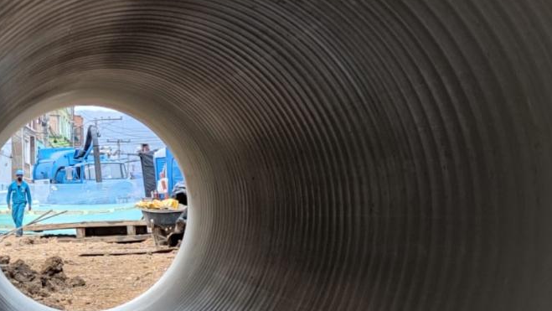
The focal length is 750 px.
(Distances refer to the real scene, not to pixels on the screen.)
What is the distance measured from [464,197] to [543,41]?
96 centimetres

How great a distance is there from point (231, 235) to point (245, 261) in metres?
0.62

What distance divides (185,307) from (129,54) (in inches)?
91.2

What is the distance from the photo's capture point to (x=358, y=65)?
396 cm

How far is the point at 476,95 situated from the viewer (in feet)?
10.5

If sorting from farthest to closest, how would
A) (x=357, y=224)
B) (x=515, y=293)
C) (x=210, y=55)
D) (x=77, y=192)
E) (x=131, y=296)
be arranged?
(x=77, y=192), (x=131, y=296), (x=210, y=55), (x=357, y=224), (x=515, y=293)

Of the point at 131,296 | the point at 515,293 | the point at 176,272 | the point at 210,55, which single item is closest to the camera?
the point at 515,293

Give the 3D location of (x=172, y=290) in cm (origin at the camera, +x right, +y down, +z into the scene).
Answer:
(-99, 130, 720)

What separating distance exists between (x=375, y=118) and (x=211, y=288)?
9.77 ft

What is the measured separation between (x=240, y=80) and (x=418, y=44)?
2.05 meters

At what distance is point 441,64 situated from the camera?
132 inches

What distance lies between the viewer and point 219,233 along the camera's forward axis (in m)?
6.95

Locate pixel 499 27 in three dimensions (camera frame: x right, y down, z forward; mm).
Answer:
(841, -484, 2887)

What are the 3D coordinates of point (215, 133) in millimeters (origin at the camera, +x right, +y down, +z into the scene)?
(-523, -188, 6476)

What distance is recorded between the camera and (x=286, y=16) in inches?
161

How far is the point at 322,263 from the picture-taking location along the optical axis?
15.5ft

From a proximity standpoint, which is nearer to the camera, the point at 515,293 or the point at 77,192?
the point at 515,293

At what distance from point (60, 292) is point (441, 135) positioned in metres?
7.55

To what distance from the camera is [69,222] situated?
17966mm

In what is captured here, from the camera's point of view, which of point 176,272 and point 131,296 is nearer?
point 176,272

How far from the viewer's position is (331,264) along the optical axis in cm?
462

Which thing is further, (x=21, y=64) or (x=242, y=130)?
(x=242, y=130)

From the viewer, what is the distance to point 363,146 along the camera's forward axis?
4.22 meters
